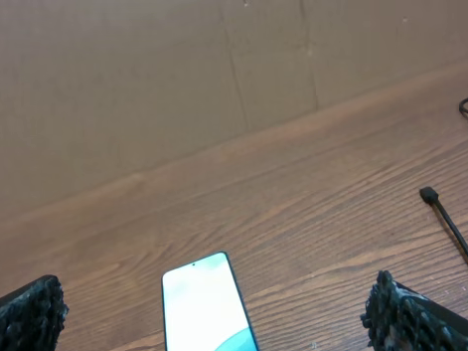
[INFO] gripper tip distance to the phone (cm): 21.0
